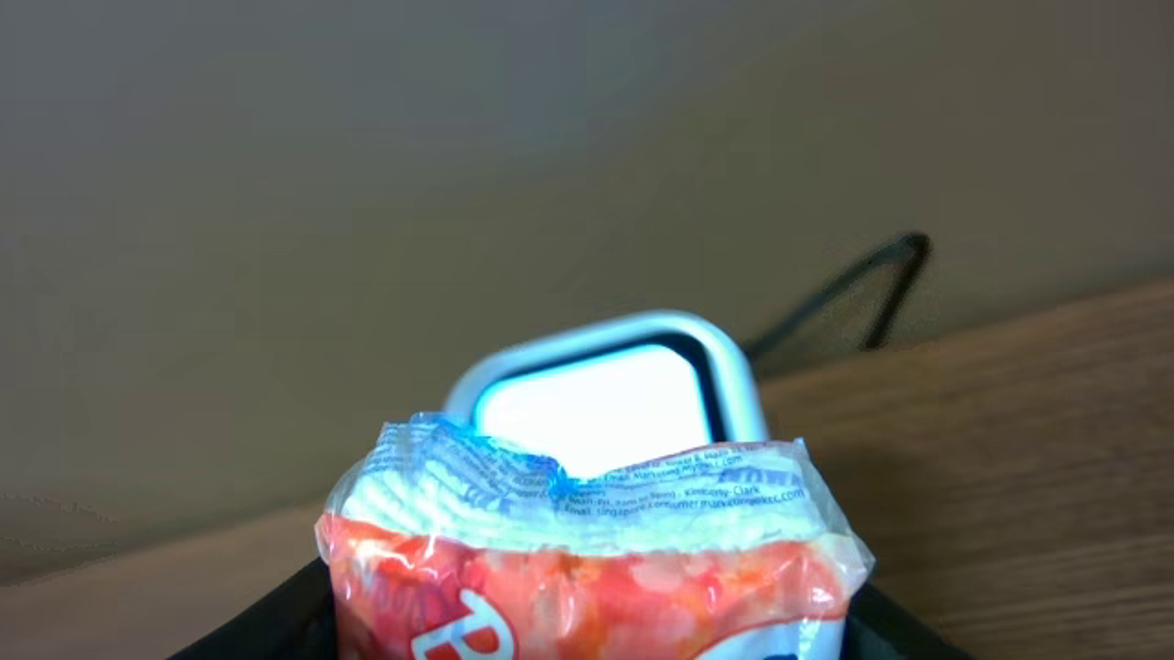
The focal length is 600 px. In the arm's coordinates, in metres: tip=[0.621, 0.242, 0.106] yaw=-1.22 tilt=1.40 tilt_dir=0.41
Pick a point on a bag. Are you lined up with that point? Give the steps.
Bag: pixel (683, 558)
Going straight down, the gripper lands at: (580, 546)
Error right in the image ≈ 0.019 m
Error up in the image ≈ -0.019 m
Image right, in the arm's axes = (cos(yaw), sin(yaw)) = (cos(-1.22), sin(-1.22)) = (0.344, -0.939)
Image up, in the arm's axes = (-sin(yaw), cos(yaw)) = (0.939, 0.344)
Move = error right × image right + error up × image up = 0.019 × (0.344, -0.939) + (-0.019) × (0.939, 0.344) = (-0.011, -0.024) m
New position = tip + move = (0.621, 0.242) + (-0.011, -0.024) = (0.610, 0.218) m
Distance to move = √((-0.011)² + (-0.024)²) = 0.026 m
Lined up (within 0.02 m)? 0.026 ≥ 0.02, so no
